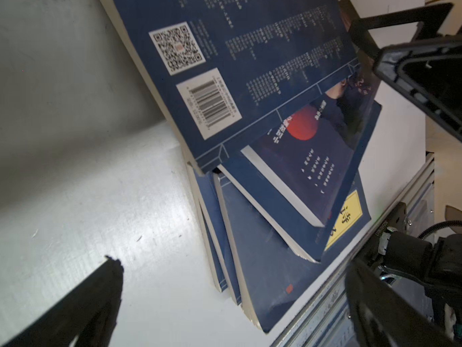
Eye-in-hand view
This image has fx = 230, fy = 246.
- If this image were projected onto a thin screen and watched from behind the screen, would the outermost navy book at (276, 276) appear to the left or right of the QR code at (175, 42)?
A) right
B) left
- B
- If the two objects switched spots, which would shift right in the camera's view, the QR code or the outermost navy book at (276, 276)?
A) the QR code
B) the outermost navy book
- A
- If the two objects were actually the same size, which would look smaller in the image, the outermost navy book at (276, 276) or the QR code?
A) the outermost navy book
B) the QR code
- A
